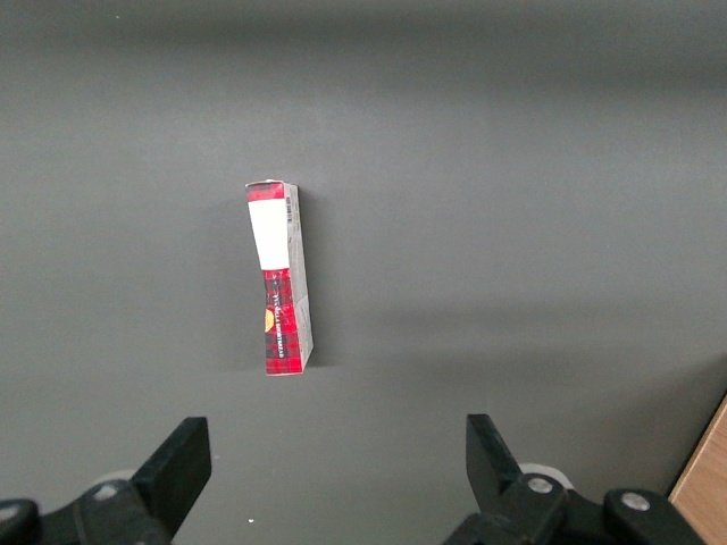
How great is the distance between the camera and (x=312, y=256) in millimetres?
529

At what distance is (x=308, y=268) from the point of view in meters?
0.533

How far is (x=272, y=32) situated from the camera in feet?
1.578

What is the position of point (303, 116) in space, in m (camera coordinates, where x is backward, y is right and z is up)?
(-0.498, -0.071, 0.184)

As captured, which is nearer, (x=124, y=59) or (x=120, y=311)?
(x=124, y=59)

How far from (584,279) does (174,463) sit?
528mm

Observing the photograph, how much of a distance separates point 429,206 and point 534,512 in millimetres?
452

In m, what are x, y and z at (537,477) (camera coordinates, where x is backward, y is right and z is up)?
(-0.101, 0.039, -0.046)

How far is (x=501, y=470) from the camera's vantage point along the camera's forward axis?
0.105 meters

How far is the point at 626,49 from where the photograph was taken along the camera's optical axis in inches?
19.06

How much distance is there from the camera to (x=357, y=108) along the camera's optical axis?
0.497 metres

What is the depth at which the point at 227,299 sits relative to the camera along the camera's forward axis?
1.772 ft

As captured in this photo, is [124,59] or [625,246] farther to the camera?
[625,246]

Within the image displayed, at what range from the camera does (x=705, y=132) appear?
0.503m

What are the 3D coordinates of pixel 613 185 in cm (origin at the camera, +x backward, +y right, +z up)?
(-51.3, 28.9, 10.9)

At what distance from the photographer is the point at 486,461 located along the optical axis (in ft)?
0.369

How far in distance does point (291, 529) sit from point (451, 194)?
0.502m

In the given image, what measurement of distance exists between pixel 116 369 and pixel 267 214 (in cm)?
30.8

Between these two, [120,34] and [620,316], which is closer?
[120,34]

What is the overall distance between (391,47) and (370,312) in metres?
0.304

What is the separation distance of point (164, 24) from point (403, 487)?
0.637m
